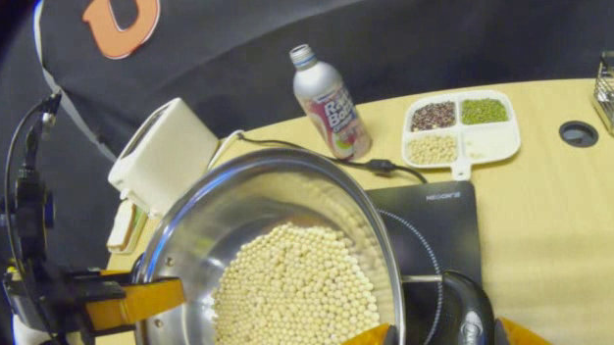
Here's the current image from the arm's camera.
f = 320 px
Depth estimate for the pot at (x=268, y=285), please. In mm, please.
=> Estimated at 261 millimeters.
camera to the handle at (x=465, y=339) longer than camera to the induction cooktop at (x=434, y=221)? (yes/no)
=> No.
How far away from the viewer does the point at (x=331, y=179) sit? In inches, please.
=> Its depth is about 8.8 inches.
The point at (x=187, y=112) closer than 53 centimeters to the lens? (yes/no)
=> No.
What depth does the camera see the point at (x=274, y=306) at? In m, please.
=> It's 0.246 meters away.
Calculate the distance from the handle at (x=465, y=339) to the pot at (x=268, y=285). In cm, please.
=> About 18.4 centimeters.
